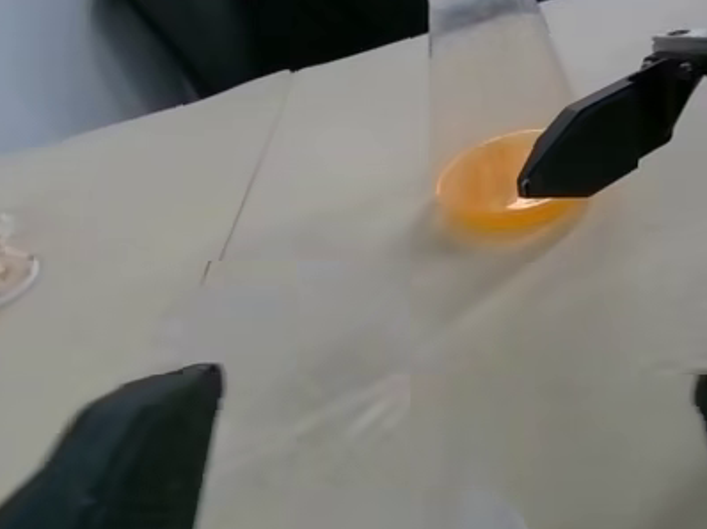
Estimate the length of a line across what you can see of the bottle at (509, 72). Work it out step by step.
True size ≈ 6.8 cm
Opposite edges: (430, 81), (559, 68)
Size in pixels = sqrt((559 - 430)^2 + (81 - 68)^2) = 130 px
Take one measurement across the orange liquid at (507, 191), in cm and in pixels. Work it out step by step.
True size ≈ 5.1 cm
Opposite edges: (491, 141), (521, 231)
Size in pixels = sqrt((521 - 491)^2 + (231 - 141)^2) = 95 px
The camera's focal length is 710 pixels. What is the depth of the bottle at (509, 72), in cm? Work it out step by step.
Depth = focal length * true size / size in pixels = 710 * 6.8 / 130 = 37.1 cm
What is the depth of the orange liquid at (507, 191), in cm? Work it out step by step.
Depth = focal length * true size / size in pixels = 710 * 5.1 / 95 = 38.1 cm
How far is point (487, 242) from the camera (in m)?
0.387
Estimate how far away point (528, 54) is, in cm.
34.9
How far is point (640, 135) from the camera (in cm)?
22.1
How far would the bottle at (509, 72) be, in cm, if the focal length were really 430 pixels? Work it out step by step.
Depth = focal length * true size / size in pixels = 430 * 6.8 / 130 = 22.5 cm
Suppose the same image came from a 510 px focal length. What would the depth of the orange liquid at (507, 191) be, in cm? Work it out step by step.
Depth = focal length * true size / size in pixels = 510 * 5.1 / 95 = 27.4 cm
